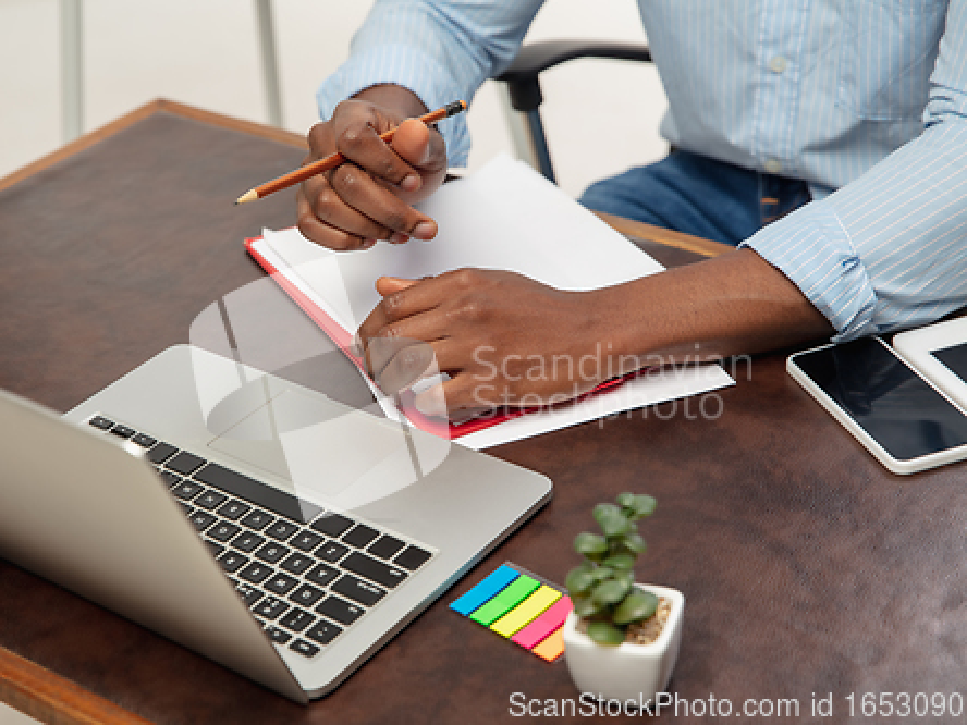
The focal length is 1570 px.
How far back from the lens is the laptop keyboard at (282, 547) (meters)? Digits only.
0.950
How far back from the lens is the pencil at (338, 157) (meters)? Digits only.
1.211
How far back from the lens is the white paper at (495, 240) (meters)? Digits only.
1.257
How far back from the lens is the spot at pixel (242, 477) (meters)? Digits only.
1.007
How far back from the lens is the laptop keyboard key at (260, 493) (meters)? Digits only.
0.992
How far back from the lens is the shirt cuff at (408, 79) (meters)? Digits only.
1.449
